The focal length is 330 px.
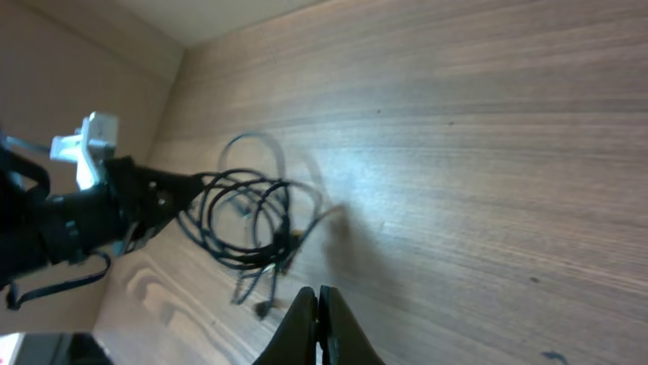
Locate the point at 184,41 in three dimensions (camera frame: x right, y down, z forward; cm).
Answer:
(-37.0, -38.3, 88.8)

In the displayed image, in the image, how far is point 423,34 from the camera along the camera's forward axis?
440 mm

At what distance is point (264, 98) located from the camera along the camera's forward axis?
0.623 metres

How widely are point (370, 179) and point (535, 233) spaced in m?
0.193

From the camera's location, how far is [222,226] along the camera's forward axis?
0.599 metres

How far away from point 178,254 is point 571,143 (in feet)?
2.173

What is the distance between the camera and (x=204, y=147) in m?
0.715

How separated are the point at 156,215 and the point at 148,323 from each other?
486mm

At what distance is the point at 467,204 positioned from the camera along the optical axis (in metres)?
0.349

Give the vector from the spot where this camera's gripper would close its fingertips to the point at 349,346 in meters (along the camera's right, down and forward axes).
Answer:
(0.006, -0.004, -0.034)

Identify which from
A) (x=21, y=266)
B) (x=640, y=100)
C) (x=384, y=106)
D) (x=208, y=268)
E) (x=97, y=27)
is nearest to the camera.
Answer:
(x=21, y=266)

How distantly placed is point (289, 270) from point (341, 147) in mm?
193

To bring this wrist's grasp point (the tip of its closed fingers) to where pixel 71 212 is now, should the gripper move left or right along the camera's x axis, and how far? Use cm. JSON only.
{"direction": "left", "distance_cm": 20.8}

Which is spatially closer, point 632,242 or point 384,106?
point 632,242

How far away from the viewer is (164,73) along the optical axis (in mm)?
891

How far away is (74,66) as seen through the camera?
75.1cm

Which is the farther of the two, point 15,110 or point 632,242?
point 15,110

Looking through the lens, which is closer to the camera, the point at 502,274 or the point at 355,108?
the point at 502,274

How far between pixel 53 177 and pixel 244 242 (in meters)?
0.525

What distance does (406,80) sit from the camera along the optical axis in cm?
43.8

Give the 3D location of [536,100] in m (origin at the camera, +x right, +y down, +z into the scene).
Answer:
(0.221, -0.083, 0.334)

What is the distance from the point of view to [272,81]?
622 mm

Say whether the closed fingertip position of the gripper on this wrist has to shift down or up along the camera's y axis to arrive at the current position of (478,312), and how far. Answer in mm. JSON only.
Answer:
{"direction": "down", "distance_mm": 92}

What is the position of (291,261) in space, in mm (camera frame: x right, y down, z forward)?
(-43, 115, 478)

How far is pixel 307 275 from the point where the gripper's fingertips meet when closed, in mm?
371

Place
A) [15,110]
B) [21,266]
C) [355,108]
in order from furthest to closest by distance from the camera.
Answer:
[15,110] > [355,108] > [21,266]

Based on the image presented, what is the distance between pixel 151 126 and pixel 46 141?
22.8 centimetres
